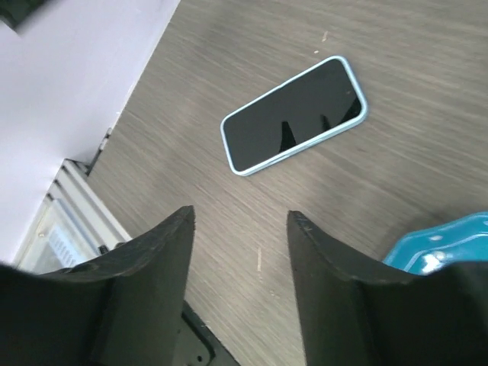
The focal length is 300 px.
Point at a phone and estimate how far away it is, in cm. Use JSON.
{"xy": [321, 102], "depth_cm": 29.3}
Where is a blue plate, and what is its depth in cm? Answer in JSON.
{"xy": [422, 252], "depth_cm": 22.9}
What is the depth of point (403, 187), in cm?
25.5
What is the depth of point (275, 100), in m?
0.32
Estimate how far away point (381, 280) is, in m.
0.06
